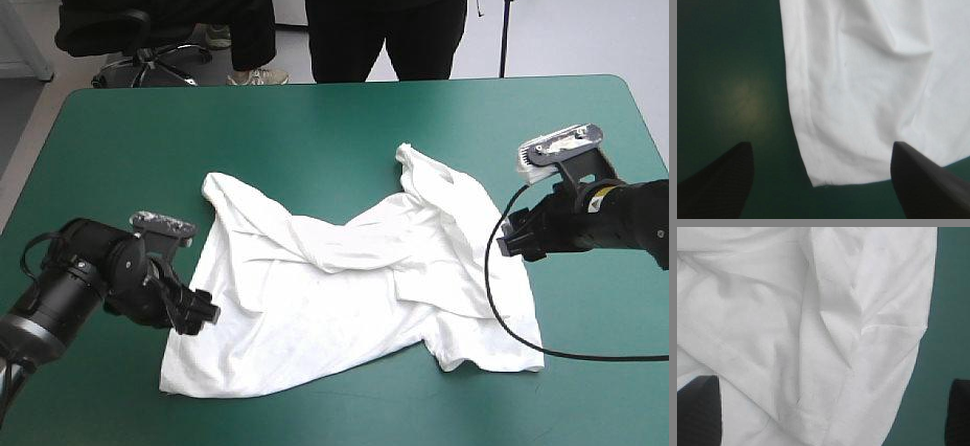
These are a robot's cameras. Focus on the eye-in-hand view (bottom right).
Input: how much further does the gripper need to advance to be level with the T-shirt at pixel [813, 297]
Output: 22.9 centimetres forward.
Input: From the jaws, how far left or right is the T-shirt at pixel [813, 297]?
Output: 1.5 centimetres left, more or less.
